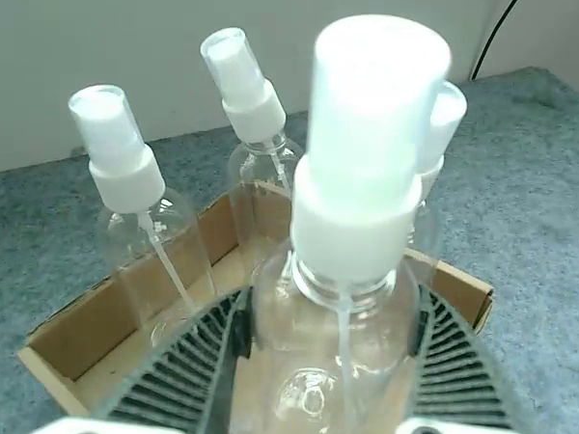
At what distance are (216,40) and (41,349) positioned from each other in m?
0.15

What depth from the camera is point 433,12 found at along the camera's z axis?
1.265 feet

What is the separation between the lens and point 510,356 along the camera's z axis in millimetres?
219

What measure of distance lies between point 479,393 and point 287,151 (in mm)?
134

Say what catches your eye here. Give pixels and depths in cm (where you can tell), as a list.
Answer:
- clear bottle (344, 301)
- cardboard box (90, 330): 21.7 cm

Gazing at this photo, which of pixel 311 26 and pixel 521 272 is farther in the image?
pixel 311 26

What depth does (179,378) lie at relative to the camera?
87 millimetres

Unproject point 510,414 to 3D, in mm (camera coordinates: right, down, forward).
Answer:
(39, 35, 76)

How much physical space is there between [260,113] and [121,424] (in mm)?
128

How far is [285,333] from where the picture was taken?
0.328ft

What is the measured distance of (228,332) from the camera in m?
0.10

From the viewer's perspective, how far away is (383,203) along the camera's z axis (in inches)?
2.70

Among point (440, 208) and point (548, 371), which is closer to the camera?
point (548, 371)

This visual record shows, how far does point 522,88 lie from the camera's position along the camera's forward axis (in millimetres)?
428

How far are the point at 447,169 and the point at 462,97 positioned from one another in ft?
0.74

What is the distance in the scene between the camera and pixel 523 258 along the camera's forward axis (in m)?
0.27

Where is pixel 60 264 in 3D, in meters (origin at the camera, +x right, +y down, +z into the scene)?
(-0.146, 0.030, 0.283)

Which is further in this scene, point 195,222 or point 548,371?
point 548,371
